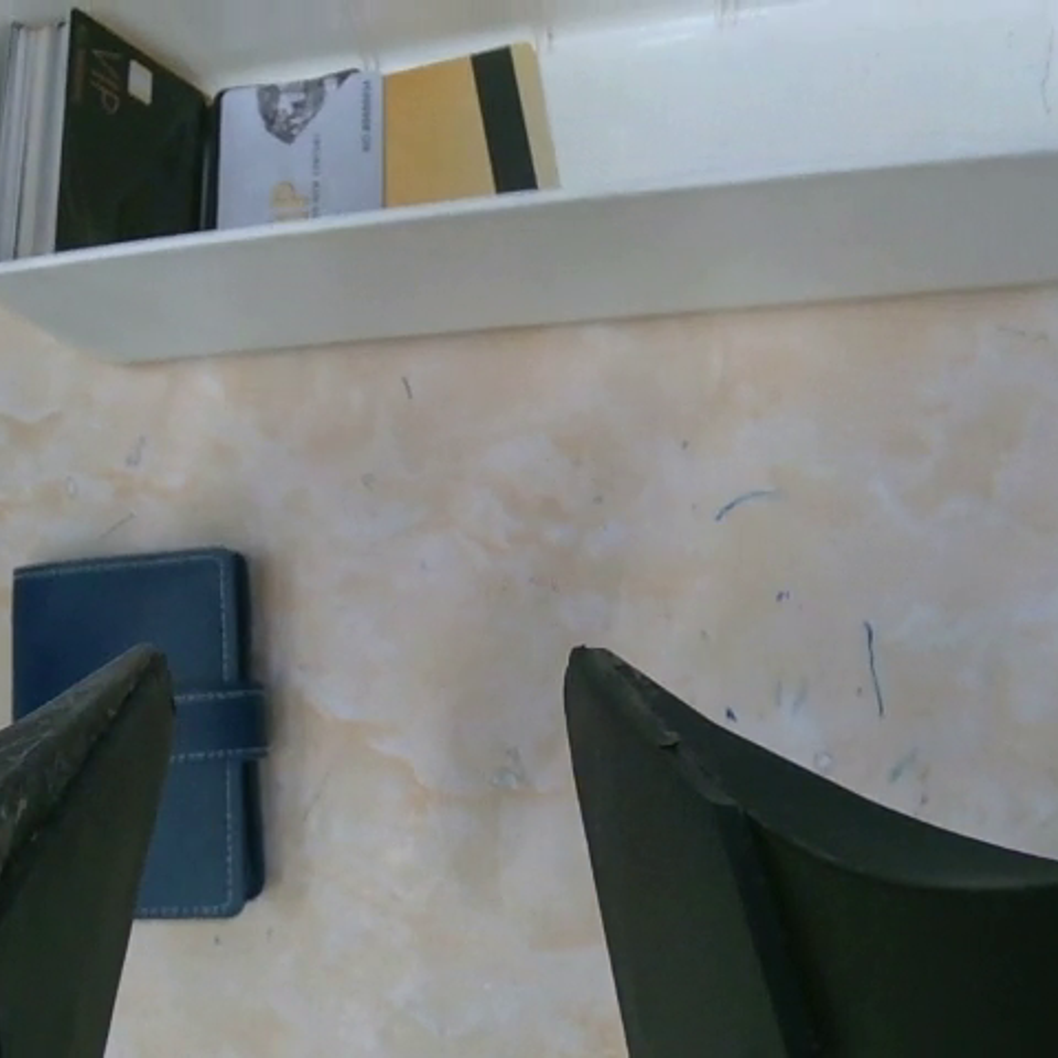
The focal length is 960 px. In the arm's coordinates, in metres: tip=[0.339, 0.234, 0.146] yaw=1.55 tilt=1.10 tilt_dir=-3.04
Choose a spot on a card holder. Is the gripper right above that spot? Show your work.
Card holder: at (166, 600)
Where the gripper would land: (479, 703)
Gap right in the picture ≈ -0.088 m
Gap up in the picture ≈ 0.029 m
Picture right, in the arm's axes = (cos(yaw), sin(yaw)) = (cos(1.55), sin(1.55)) = (0.021, 1.000)
Picture up, in the arm's axes = (-sin(yaw), cos(yaw)) = (-1.000, 0.021)
Move = gap right × picture right + gap up × picture up = -0.088 × (0.021, 1.000) + 0.029 × (-1.000, 0.021) = (-0.031, -0.087) m
Goal = tip + move = (0.339, 0.234) + (-0.031, -0.087) = (0.308, 0.147) m
Length of the move = √((-0.031)² + (-0.087)²) = 0.092 m
Lined up (within 0.02 m)? 0.092 ≥ 0.02, so no
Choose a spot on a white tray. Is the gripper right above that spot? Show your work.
White tray: at (924, 120)
Where the gripper would land: (479, 703)
Gap right in the picture ≈ 0.132 m
Gap up in the picture ≈ 0.161 m
Picture right, in the arm's axes = (cos(yaw), sin(yaw)) = (cos(1.55), sin(1.55)) = (0.021, 1.000)
Picture up, in the arm's axes = (-sin(yaw), cos(yaw)) = (-1.000, 0.021)
Move = gap right × picture right + gap up × picture up = 0.132 × (0.021, 1.000) + 0.161 × (-1.000, 0.021) = (-0.158, 0.135) m
Goal = tip + move = (0.339, 0.234) + (-0.158, 0.135) = (0.181, 0.369) m
Length of the move = √((-0.158)² + 0.135²) = 0.208 m
Lined up (within 0.02 m)? 0.208 ≥ 0.02, so no
